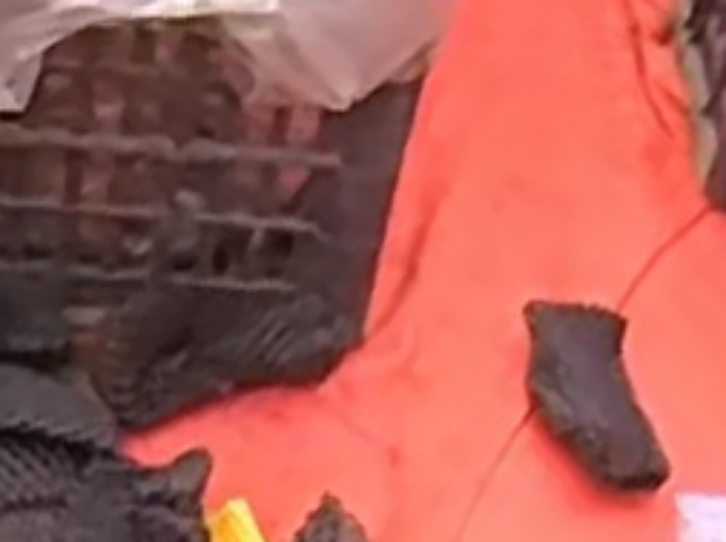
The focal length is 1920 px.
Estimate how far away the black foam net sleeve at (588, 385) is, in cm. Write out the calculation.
Opposite edges: (559, 302), (616, 493)
True size ≈ 10.6 cm
Apparent size = sqrt((616 - 559)^2 + (493 - 302)^2) = 199 px
Distance from the camera = focal length * true size / apparent size = 1920 * 10.6 / 199 = 102.3 cm
